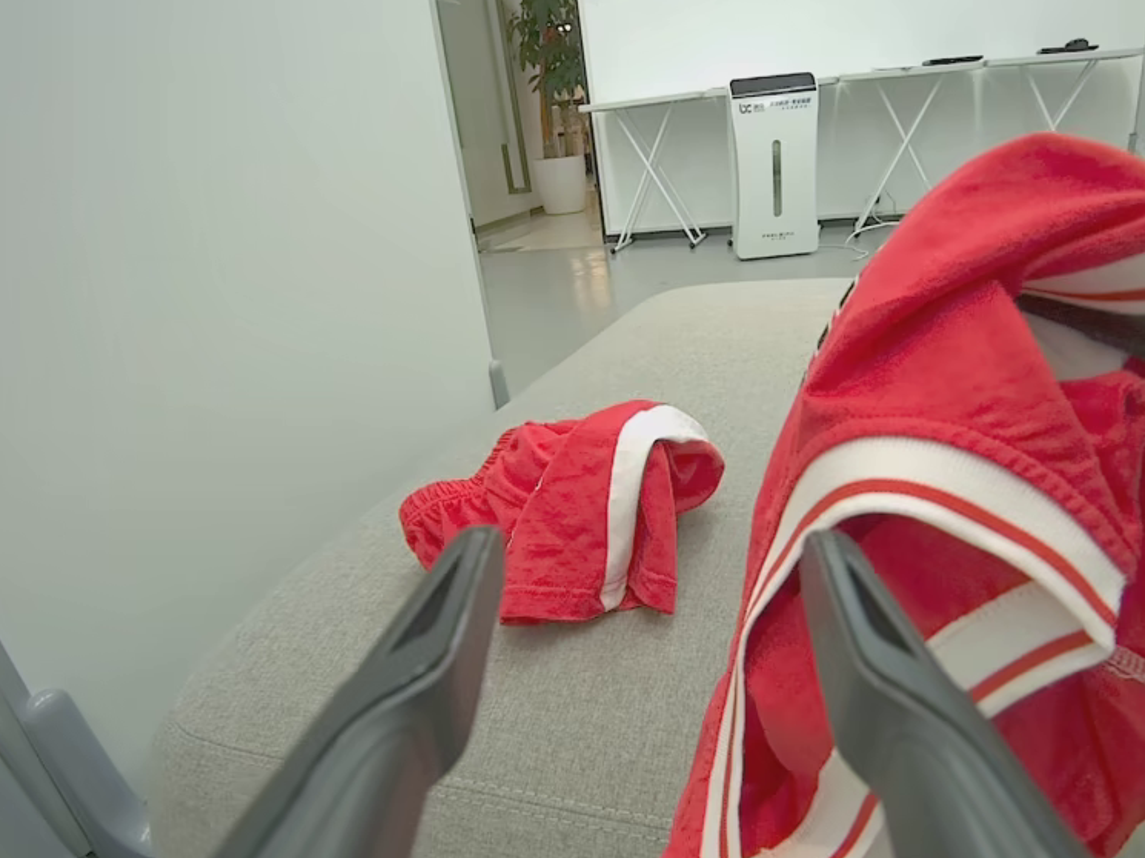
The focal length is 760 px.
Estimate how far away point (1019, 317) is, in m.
0.166
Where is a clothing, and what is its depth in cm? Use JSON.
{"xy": [584, 488], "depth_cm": 40.2}
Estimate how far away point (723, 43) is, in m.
3.322
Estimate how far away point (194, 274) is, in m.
0.749
